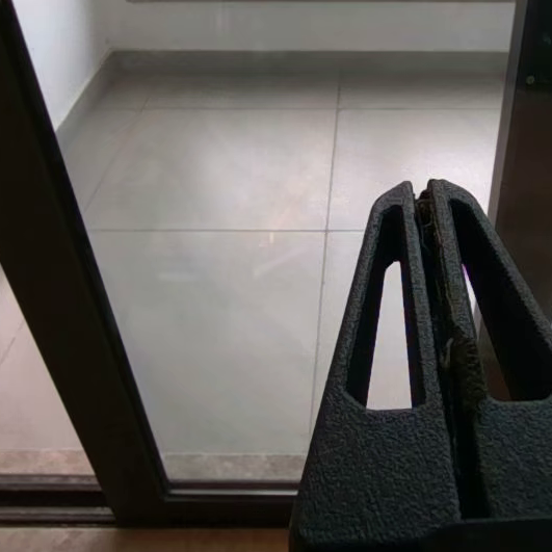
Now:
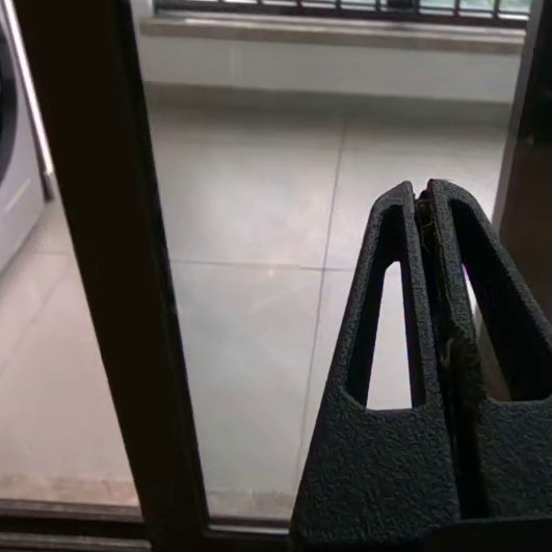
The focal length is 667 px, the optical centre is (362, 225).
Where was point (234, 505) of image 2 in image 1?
[249, 469]
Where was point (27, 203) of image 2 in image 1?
hidden
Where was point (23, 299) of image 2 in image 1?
hidden
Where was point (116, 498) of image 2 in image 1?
hidden
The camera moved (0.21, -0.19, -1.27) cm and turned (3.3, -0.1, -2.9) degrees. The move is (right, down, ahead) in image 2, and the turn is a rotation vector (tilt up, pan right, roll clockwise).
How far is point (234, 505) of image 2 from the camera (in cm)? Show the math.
Same point in image 1: (249, 469)
Lens distortion: small
Without the rotation = (249, 469) rotated by (-3.3, 0.1, 2.9) degrees = (234, 507)
Parallax in y = 507 − 505 = 2 px, too small to triangulate
Estimated depth ≈ 94.9 cm
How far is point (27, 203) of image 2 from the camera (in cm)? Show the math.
Same point in image 1: hidden, so can't triangulate
Estimated depth ≈ 158.2 cm
